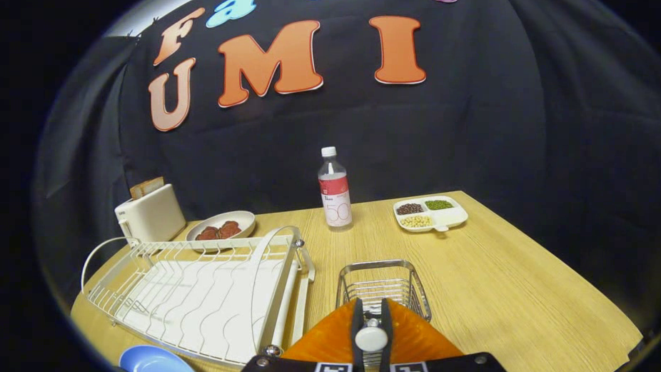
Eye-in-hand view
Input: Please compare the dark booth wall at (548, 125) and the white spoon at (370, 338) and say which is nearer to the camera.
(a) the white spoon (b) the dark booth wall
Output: a
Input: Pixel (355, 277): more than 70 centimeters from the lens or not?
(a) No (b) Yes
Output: a
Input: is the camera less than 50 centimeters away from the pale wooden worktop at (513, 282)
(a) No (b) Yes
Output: b
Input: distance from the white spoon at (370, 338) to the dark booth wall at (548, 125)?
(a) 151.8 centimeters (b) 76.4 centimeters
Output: b
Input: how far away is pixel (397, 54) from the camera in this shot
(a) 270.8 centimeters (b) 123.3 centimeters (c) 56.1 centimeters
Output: c
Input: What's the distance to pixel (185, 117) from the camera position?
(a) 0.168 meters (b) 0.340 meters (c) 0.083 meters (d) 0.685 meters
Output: d
